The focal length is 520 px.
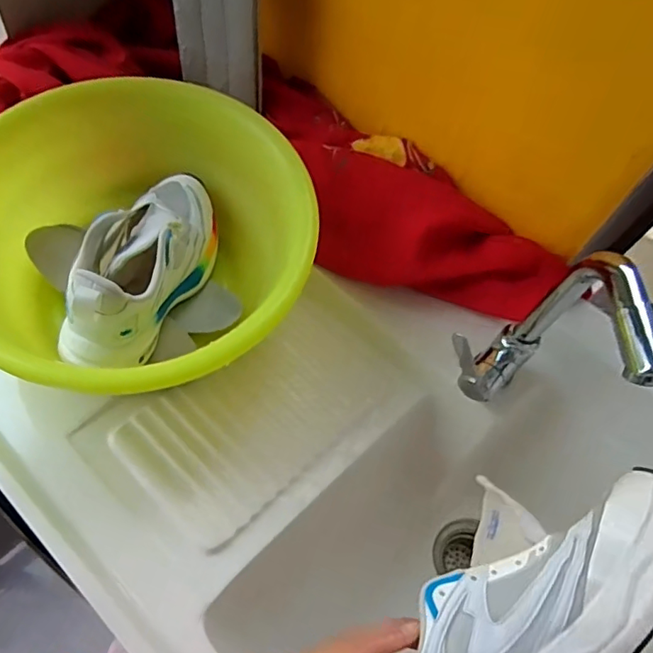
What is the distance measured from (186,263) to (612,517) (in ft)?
1.496

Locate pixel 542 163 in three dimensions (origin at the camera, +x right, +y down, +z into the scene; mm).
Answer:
(221, -167, 656)

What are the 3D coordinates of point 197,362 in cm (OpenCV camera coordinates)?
(-11.9, 3.4, 46.5)

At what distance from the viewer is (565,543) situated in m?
0.405

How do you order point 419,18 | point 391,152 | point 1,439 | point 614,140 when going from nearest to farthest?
point 1,439 → point 614,140 → point 419,18 → point 391,152

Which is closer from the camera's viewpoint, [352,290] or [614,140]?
[614,140]

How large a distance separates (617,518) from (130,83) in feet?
2.149

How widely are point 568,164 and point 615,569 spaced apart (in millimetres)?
421

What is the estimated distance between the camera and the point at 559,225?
0.670 meters

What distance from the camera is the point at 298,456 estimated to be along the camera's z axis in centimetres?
58.6

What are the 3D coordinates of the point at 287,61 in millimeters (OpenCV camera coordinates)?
(-65, -361, 798)

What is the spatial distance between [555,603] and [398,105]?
578 mm

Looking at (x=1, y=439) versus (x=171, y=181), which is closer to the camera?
(x=1, y=439)

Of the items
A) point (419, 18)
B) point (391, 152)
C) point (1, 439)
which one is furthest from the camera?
point (391, 152)

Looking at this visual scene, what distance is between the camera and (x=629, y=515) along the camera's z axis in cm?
39.8

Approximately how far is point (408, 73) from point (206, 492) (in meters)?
0.540

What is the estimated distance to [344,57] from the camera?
0.721 meters

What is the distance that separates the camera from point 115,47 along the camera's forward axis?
718 millimetres

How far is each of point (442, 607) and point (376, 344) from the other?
1.105ft

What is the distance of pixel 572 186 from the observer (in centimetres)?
64.2

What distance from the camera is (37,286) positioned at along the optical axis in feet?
1.993

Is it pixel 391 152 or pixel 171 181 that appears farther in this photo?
pixel 391 152

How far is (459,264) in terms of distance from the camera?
67.4 centimetres
